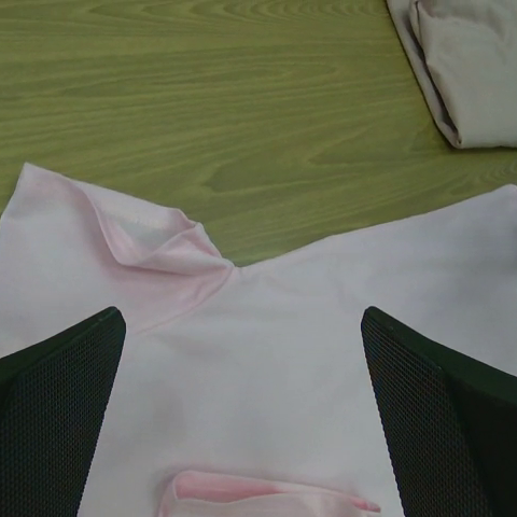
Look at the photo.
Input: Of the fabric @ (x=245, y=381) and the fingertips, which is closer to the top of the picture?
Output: the fingertips
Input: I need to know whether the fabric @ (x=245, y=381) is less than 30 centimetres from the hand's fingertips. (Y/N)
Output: Y
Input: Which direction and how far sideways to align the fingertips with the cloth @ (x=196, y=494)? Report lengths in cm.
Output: 3.3 left
